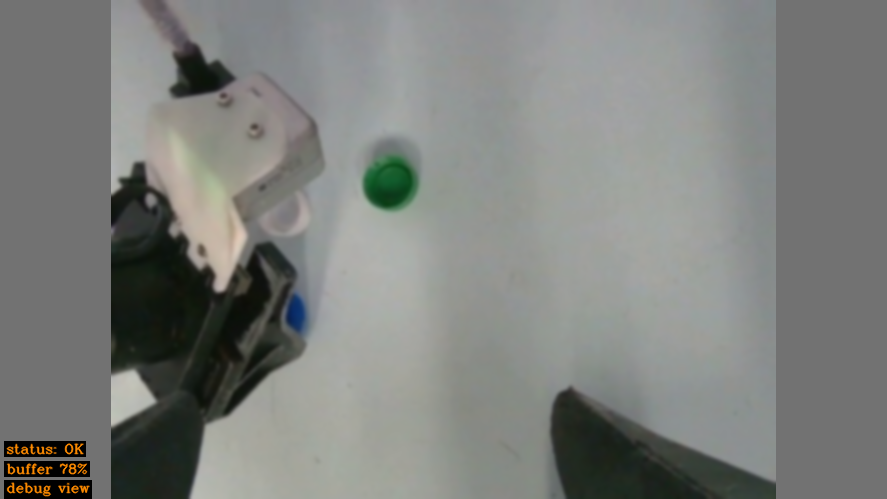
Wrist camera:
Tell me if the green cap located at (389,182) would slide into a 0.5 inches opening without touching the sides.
No.
